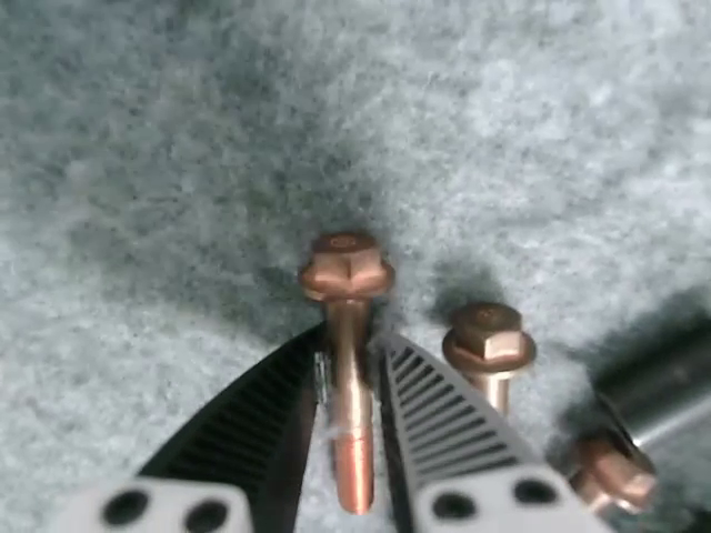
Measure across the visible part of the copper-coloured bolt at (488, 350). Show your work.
True size ≈ 1.7 cm
Edges: (449, 331), (523, 368)
Size in pixels = √((523 − 449)² + (368 − 331)²) = 83 px
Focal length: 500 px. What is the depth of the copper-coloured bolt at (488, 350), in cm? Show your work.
Depth = focal length × true size / size in pixels = 500 × 1.7 / 83 = 10.2 cm
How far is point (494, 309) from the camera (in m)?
0.112
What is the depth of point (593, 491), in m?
0.123
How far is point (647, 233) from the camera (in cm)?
11.2
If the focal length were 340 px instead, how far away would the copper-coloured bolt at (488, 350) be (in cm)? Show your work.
Depth = focal length × true size / size in pixels = 340 × 1.7 / 83 = 7.0 cm
